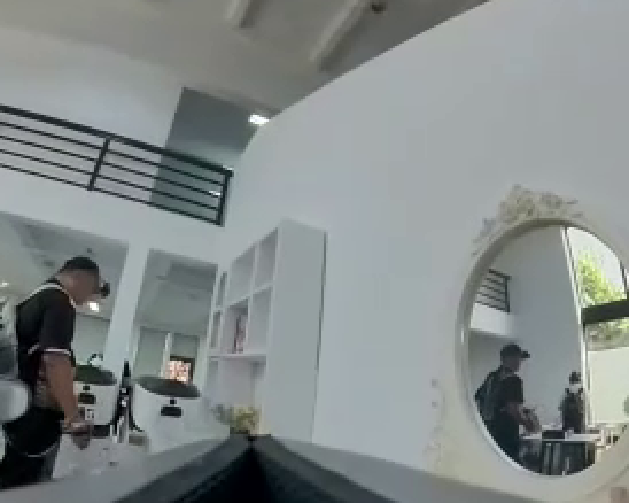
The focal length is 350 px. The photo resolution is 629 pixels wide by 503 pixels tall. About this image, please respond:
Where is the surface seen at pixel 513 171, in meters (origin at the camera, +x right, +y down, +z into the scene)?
(0.574, -0.230, 0.948)

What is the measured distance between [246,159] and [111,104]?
2035mm

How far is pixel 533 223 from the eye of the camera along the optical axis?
800 mm

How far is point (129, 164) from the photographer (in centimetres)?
362.9

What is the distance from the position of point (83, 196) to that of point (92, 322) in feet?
7.629

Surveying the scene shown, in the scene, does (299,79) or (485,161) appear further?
(299,79)

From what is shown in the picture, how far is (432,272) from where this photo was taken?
1.123 meters

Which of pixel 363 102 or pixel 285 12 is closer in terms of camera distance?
pixel 363 102

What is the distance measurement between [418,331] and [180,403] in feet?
6.343

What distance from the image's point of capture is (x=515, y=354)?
0.796 metres

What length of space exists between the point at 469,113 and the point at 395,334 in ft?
2.616

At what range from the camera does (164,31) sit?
4.321 metres

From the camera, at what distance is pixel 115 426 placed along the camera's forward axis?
202.0 cm

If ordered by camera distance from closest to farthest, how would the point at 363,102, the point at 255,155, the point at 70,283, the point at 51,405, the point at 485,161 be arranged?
the point at 485,161, the point at 51,405, the point at 70,283, the point at 363,102, the point at 255,155

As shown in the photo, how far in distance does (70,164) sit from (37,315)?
272.1cm

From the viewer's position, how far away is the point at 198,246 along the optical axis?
3.560 metres

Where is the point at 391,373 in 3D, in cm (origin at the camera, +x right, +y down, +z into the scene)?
(26.7, 40.6, 113.4)

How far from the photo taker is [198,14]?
450.6 centimetres

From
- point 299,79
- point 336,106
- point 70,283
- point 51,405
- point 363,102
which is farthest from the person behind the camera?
point 299,79

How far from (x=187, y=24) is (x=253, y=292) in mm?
4916

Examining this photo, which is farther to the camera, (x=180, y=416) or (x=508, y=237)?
(x=180, y=416)

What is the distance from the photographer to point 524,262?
0.847m

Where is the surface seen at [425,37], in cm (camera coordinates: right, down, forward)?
(52.9, -95.9, 143.9)
